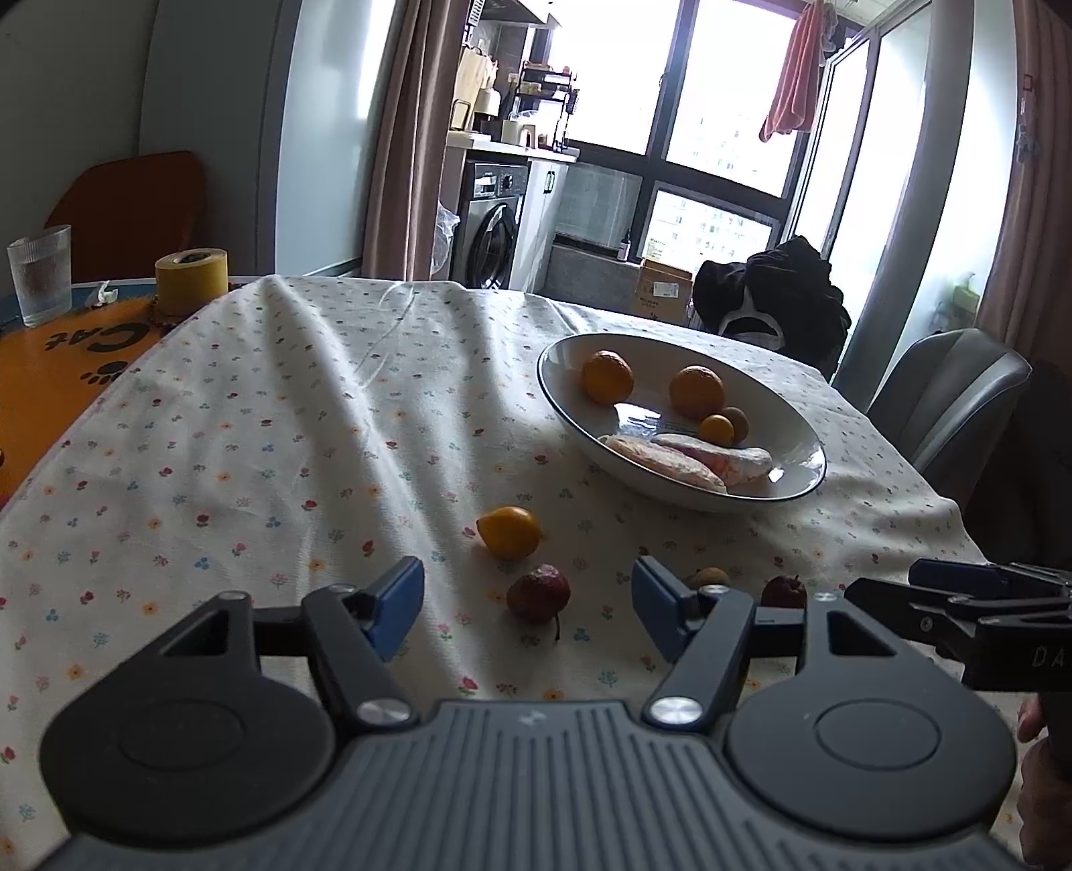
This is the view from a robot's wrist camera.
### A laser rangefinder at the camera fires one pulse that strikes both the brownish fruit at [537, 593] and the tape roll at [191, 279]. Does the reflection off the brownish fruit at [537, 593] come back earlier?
yes

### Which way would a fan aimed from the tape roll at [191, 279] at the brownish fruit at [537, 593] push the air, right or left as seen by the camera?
right

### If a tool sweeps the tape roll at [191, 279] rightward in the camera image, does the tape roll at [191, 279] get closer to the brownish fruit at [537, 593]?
yes

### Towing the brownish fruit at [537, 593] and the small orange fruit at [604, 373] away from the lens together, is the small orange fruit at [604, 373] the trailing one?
no

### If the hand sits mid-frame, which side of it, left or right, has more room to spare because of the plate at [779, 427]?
left

